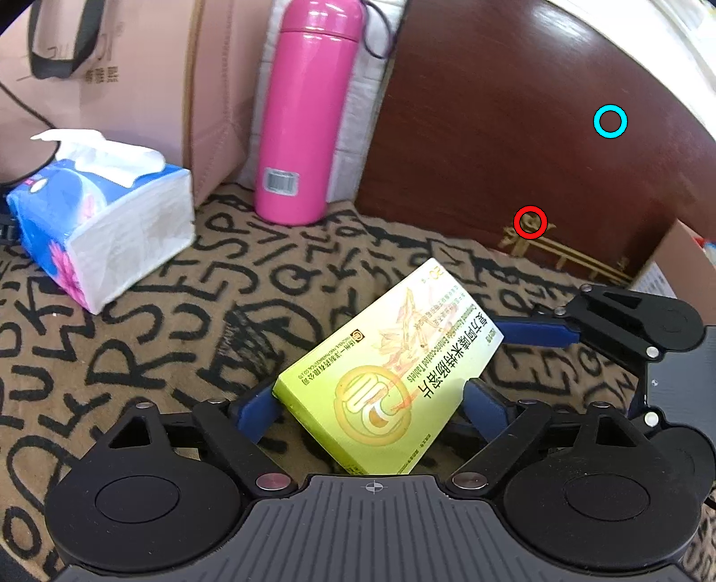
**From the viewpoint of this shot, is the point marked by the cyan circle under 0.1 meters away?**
no

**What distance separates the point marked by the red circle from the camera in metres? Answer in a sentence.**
Looking through the camera, the point marked by the red circle is about 0.311 meters away.

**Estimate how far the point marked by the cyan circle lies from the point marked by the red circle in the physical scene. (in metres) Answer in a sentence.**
The direct distance between the point marked by the red circle and the point marked by the cyan circle works out to 0.142 meters.

